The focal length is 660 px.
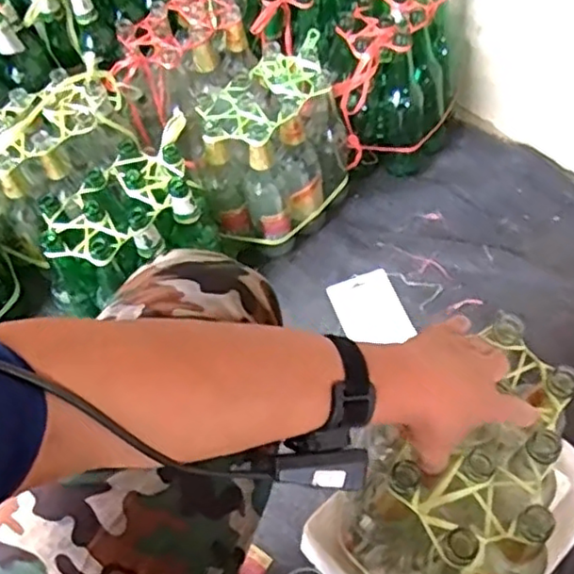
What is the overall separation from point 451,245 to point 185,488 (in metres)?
0.798

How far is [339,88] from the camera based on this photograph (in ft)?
3.507

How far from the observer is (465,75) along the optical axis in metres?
1.185

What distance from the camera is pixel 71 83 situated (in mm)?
995

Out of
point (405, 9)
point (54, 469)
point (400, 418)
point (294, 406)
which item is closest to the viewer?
point (54, 469)

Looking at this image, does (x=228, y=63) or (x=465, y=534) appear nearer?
(x=465, y=534)

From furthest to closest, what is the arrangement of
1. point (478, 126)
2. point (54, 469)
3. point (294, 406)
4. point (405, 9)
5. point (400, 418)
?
point (478, 126)
point (405, 9)
point (400, 418)
point (294, 406)
point (54, 469)

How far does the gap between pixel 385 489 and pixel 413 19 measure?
0.795 m

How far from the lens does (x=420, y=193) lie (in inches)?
46.58

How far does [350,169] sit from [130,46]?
0.421 metres

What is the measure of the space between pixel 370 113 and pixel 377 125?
2.5 cm

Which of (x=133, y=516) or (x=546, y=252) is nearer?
(x=133, y=516)

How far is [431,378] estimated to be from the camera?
50.0 centimetres

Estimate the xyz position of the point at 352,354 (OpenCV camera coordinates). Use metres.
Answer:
(0.046, 0.047, 0.455)

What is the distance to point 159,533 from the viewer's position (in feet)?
1.432

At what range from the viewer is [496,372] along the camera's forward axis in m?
0.577

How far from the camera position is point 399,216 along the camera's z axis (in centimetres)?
116.4

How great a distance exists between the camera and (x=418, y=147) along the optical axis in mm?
1176

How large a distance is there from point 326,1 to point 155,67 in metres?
0.339

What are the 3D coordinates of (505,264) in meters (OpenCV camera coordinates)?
(0.369, -0.038, 1.105)

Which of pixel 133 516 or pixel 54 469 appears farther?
pixel 133 516

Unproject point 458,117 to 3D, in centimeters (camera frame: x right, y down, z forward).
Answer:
(32.9, -32.6, 125.5)

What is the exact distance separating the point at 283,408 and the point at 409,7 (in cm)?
87.8
